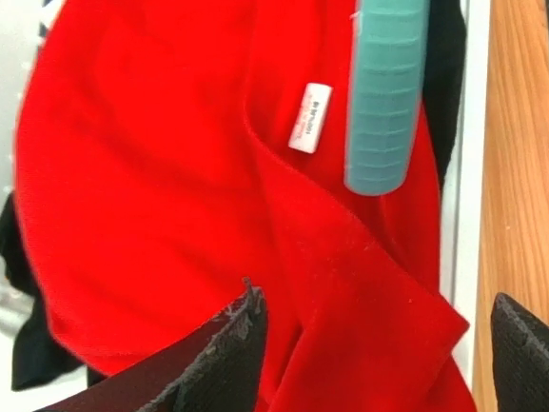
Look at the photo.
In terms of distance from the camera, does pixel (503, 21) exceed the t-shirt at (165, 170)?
Yes.
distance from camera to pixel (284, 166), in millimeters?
214 millimeters.
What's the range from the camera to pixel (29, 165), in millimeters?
264 millimeters.
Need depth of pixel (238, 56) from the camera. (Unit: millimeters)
267 millimeters.
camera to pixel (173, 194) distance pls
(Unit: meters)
0.252 meters.
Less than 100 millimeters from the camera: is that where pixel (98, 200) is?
No.
